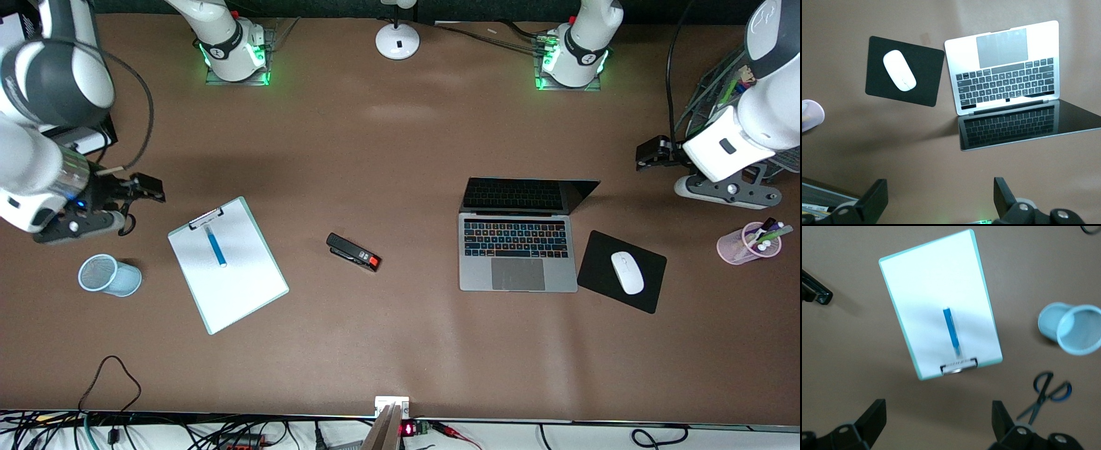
What left-right shift would put the TCP in line with the silver-grey laptop near <1002, 42>?
Right: 14.1 cm

how much further forward from the fingertips to the silver-grey laptop near <1002, 42>
33.3 cm

